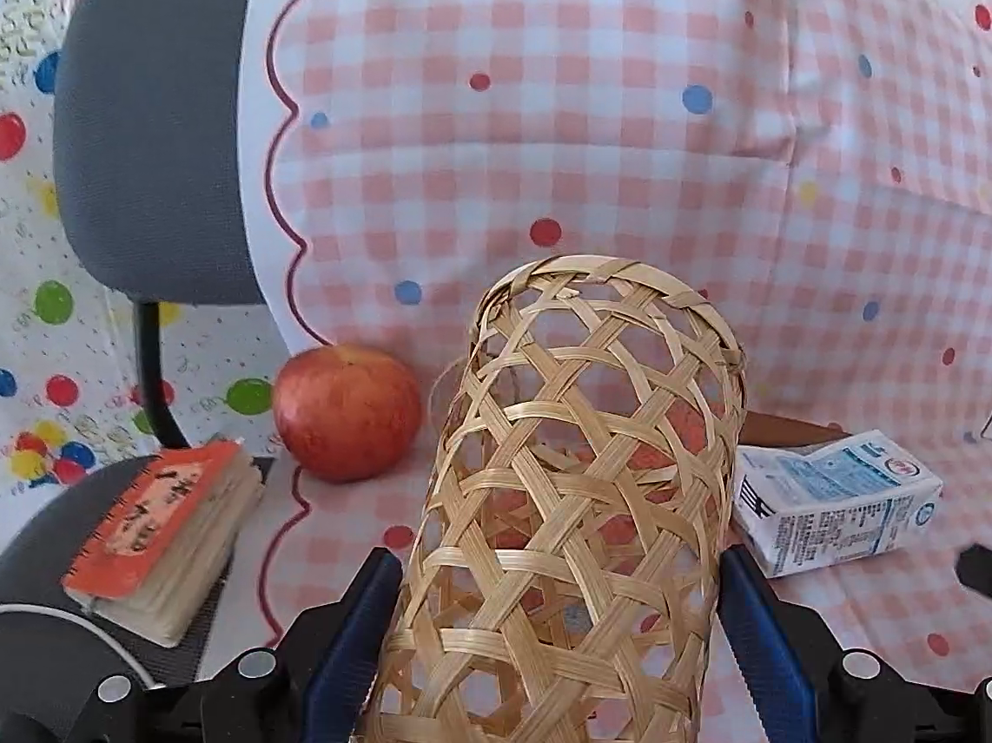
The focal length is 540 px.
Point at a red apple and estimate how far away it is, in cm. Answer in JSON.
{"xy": [345, 405], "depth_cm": 24.5}
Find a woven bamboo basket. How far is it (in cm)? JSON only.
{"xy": [533, 707], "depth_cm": 7.8}
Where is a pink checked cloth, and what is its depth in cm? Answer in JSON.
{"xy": [495, 65], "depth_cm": 20.6}
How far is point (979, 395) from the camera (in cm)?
35.8
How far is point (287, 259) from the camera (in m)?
0.245
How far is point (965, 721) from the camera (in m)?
0.058
